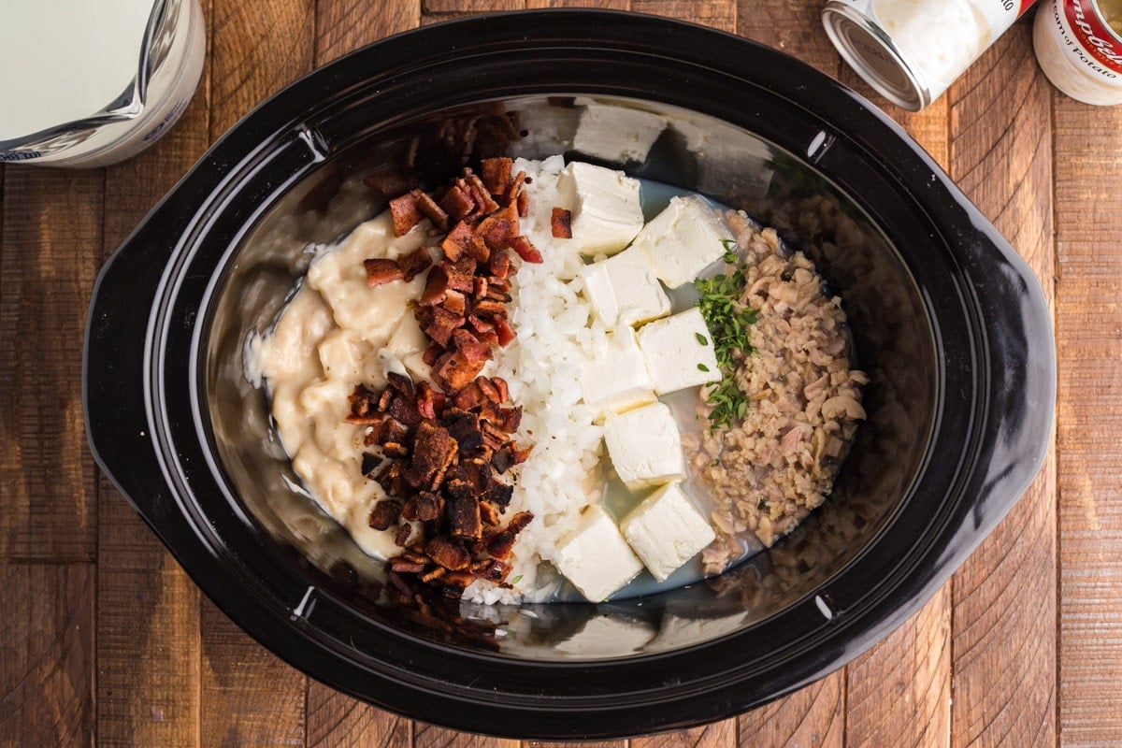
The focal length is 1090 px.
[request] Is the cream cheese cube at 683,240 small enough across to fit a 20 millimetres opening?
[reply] nope
